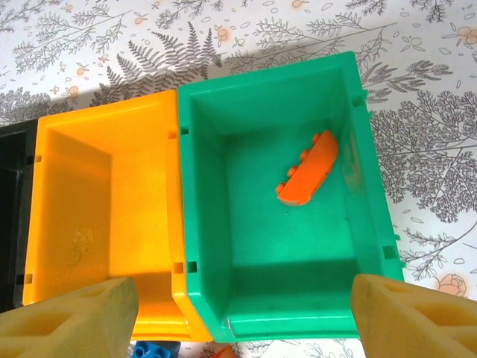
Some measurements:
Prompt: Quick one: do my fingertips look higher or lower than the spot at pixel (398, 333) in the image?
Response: higher

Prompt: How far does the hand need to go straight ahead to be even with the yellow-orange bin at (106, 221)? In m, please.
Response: 0.165 meters

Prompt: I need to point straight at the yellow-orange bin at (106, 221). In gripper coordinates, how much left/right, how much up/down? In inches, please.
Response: 5.0 inches to the left / 3.3 inches down

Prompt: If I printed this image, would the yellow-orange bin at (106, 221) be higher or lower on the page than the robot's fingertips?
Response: higher

